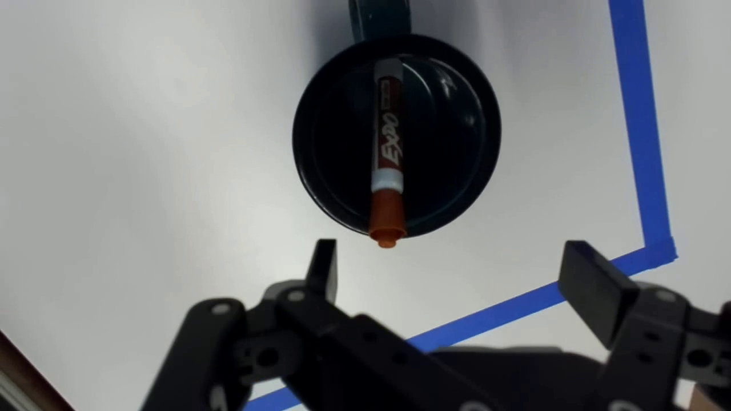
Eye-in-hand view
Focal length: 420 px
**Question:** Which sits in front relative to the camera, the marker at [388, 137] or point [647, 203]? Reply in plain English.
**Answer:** It looks like the marker at [388, 137] is nearer.

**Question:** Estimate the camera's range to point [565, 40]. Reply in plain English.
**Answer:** Maybe 28.2 cm.

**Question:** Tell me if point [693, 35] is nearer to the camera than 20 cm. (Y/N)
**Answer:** N

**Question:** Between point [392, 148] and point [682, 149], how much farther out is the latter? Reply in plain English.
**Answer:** It's 9.9 cm farther away.

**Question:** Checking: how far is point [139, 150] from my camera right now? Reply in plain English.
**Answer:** It's roughly 27.8 cm from the lens.

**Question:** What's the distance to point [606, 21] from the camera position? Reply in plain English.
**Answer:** Maybe 28.1 cm.

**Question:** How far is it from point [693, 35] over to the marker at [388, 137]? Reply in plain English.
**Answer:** Around 23.9 cm.

